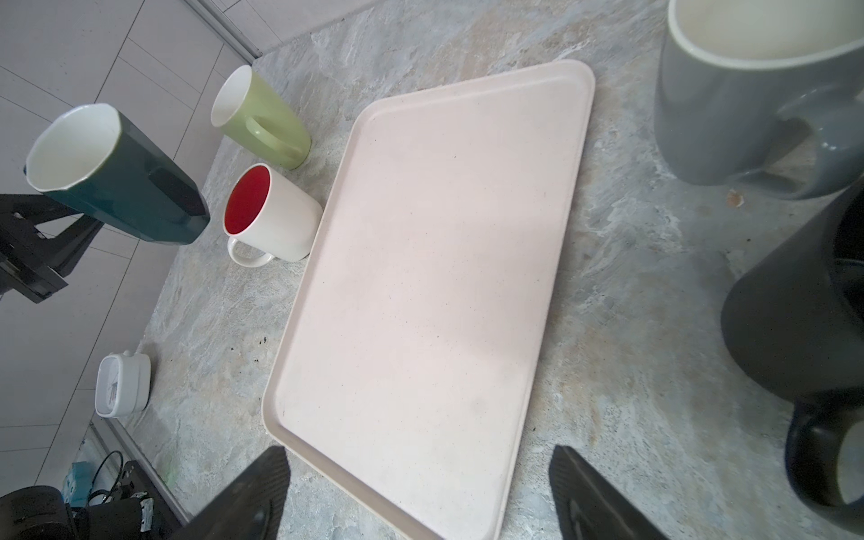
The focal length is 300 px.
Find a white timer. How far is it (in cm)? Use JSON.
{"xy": [123, 384], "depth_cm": 47.5}
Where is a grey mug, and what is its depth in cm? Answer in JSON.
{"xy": [730, 112], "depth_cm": 13.7}
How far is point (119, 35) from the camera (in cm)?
54.4
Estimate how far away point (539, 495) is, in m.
0.204
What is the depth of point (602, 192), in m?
0.236
